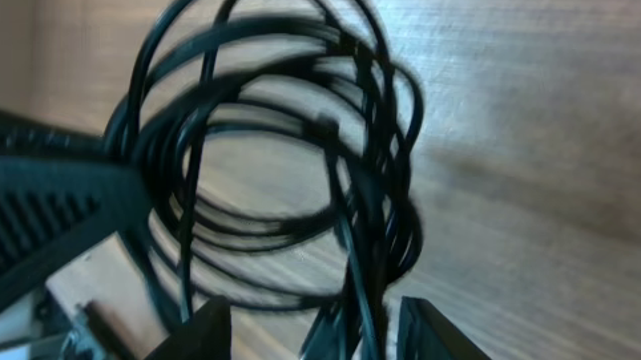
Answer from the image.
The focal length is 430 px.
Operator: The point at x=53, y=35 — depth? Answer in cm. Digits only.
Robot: 67.1
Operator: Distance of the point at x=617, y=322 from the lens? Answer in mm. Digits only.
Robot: 170
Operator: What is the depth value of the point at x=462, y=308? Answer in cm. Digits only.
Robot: 21.4
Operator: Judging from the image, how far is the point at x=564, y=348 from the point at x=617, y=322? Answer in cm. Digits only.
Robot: 2.5
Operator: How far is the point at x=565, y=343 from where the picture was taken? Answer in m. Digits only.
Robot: 0.183
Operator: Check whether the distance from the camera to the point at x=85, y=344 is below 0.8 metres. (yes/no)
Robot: Yes
